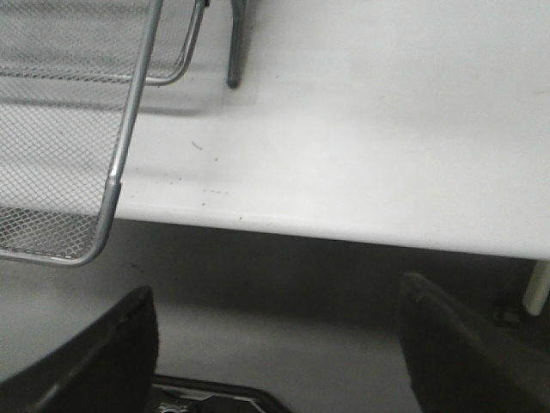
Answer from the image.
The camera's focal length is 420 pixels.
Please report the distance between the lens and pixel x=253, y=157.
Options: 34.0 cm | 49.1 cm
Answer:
34.0 cm
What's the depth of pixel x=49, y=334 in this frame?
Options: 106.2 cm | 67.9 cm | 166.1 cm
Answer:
106.2 cm
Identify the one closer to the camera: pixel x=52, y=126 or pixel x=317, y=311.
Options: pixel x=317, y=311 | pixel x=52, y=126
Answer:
pixel x=52, y=126
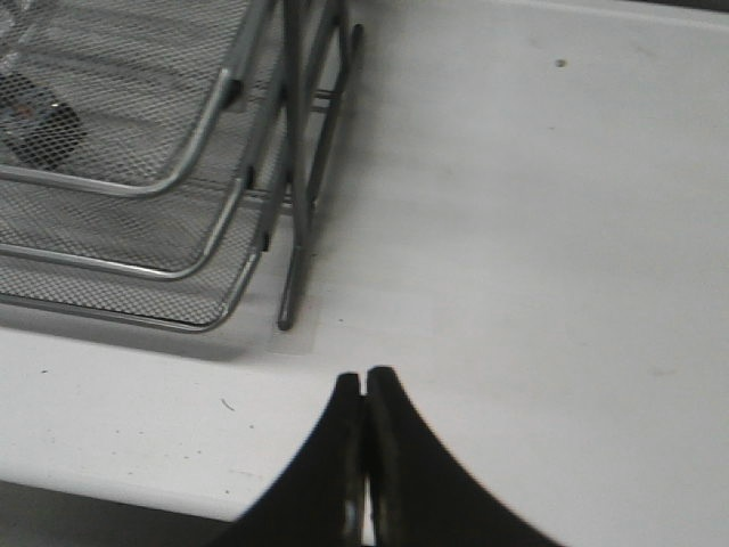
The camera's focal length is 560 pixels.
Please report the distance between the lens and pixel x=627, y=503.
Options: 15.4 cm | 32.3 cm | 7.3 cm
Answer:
32.3 cm
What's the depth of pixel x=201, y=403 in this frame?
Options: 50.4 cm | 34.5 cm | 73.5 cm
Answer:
34.5 cm
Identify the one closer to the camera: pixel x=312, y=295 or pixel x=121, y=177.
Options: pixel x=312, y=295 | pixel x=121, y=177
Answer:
pixel x=121, y=177
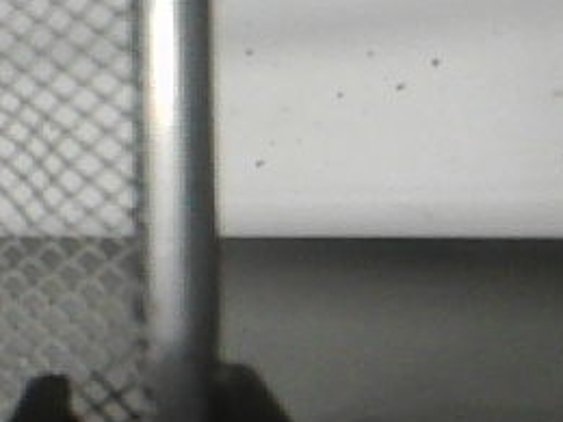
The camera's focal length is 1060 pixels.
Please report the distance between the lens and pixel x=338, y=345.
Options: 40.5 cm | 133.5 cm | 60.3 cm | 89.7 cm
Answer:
89.7 cm
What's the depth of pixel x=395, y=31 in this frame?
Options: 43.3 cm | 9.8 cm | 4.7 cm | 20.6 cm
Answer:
20.6 cm
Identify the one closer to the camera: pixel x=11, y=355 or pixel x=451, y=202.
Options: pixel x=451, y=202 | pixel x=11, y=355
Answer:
pixel x=451, y=202
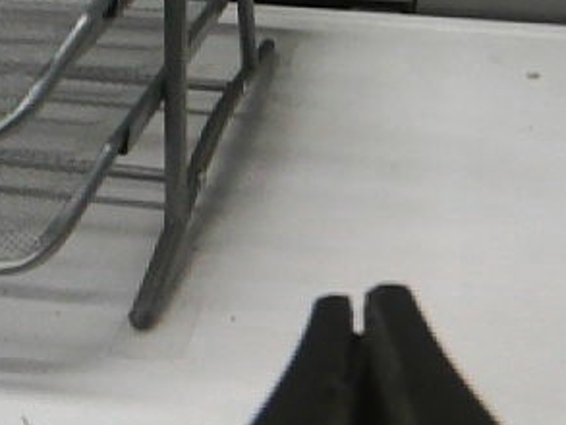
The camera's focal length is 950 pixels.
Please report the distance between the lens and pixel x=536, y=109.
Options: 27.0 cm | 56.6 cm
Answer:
56.6 cm
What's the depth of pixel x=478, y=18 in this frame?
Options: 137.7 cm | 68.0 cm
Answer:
68.0 cm
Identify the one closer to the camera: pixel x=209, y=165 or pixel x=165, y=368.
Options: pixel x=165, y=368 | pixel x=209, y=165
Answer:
pixel x=165, y=368
